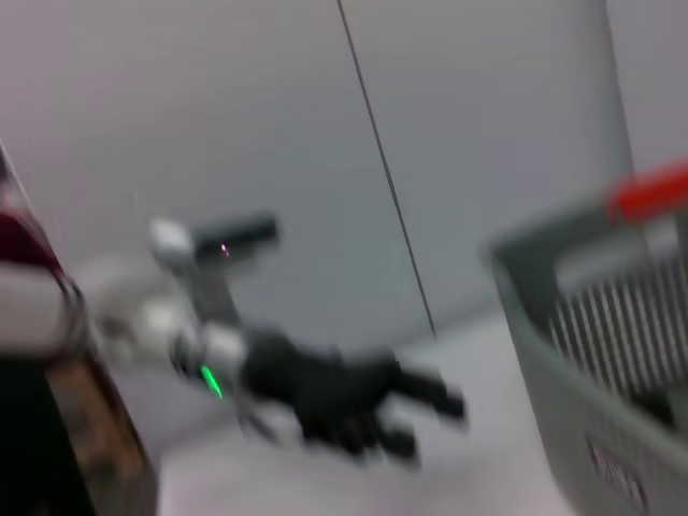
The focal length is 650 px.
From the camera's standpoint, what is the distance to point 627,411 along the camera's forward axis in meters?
0.33

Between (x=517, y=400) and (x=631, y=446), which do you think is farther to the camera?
(x=517, y=400)

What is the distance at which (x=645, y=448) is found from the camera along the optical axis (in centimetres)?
32.6

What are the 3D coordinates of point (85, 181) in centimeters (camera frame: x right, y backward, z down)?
(-29.1, -72.0, -8.6)

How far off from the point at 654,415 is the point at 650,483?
0.713 ft

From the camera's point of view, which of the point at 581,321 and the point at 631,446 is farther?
the point at 581,321

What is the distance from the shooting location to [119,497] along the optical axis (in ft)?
5.89

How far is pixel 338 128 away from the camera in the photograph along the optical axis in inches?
29.94

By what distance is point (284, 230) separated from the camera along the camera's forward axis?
781 mm

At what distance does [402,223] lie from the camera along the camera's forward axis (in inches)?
32.02

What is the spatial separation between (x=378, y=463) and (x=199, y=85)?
1.437 ft

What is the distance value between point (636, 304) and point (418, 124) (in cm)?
34.0

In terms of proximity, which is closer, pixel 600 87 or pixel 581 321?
pixel 581 321

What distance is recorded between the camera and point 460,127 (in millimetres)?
792

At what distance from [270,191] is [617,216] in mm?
394

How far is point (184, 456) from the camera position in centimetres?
70.7

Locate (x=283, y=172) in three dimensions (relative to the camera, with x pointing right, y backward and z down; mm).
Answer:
(-79, -762, -102)

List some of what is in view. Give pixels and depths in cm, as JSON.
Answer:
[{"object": "bin", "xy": [602, 356], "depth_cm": 56.2}]
